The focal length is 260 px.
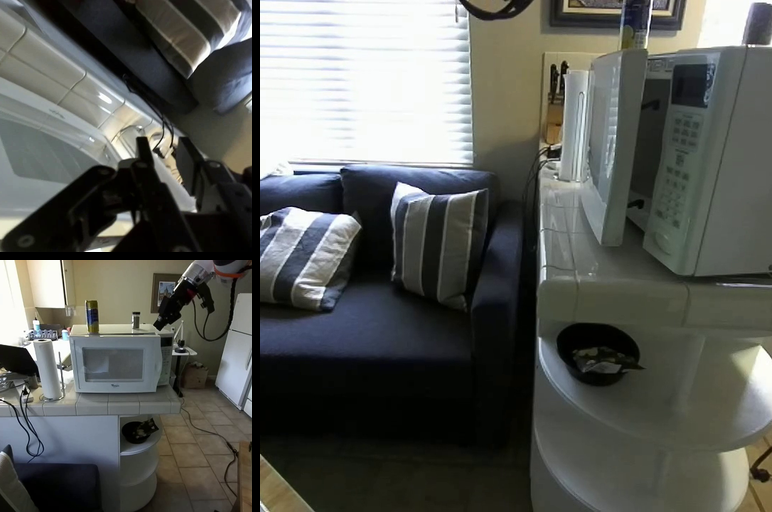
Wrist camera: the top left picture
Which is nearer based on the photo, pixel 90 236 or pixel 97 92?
pixel 90 236

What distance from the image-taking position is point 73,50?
780 millimetres

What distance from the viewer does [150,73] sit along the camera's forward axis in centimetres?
106.1

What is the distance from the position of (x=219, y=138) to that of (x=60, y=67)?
1.05 m

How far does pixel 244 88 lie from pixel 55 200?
1.22 metres

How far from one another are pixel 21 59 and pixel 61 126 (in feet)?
0.53

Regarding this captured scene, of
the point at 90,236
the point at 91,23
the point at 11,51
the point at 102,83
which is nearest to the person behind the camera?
the point at 90,236

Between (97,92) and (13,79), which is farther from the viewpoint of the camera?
(97,92)

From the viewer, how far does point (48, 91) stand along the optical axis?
0.53m

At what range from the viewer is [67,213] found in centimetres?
9.1

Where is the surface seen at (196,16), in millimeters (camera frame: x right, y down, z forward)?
(228, -356, 853)

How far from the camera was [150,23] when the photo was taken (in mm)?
928

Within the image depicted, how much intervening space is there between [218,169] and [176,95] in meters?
1.15

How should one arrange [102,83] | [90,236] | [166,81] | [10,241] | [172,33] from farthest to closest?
[166,81], [172,33], [102,83], [90,236], [10,241]

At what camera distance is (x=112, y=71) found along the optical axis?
107.3 centimetres

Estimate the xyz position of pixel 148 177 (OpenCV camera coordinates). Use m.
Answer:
(0.010, 0.023, 0.115)

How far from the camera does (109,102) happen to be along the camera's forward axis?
0.63m

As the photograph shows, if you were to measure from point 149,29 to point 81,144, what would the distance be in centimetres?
54.6

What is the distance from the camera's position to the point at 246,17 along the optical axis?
33.71 inches

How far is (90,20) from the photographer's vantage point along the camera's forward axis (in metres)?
0.79

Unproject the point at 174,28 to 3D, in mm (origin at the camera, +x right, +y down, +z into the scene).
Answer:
(165, -333, 887)

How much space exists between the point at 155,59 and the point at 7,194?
0.87 m

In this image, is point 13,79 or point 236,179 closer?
point 236,179
